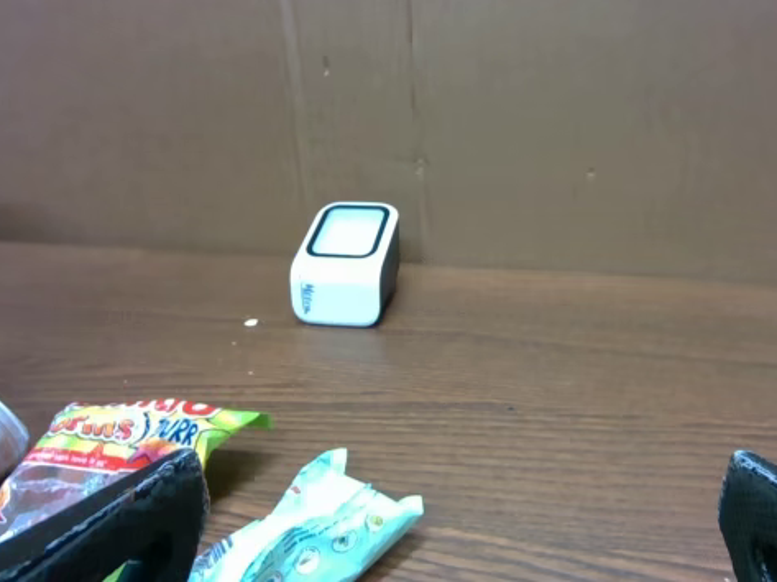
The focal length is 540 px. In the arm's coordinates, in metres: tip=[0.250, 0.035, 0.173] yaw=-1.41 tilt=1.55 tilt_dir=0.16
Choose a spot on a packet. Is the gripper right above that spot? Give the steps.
Packet: pixel (335, 525)
Where the gripper would land: below the picture
Gap right in the picture ≈ -0.064 m
Gap up in the picture ≈ 0.113 m
Picture right, in the arm's axes = (cos(yaw), sin(yaw)) = (cos(-1.41), sin(-1.41)) = (0.160, -0.987)
Picture up, in the arm's axes = (-sin(yaw), cos(yaw)) = (0.987, 0.160)
Move = gap right × picture right + gap up × picture up = -0.064 × (0.160, -0.987) + 0.113 × (0.987, 0.160) = (0.101, 0.081) m
New position = tip + move = (0.250, 0.035) + (0.101, 0.081) = (0.351, 0.116) m
Length of the move = √(0.101² + 0.081²) = 0.129 m
Lined up (within 0.02 m)? 0.129 ≥ 0.02, so no
